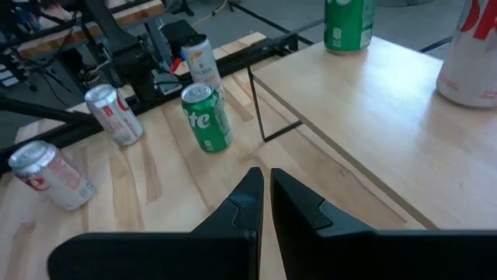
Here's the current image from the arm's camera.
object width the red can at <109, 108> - 6.3 cm
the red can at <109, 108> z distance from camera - 47.6 cm
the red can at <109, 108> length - 13.2 cm
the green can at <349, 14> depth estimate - 31.7 cm
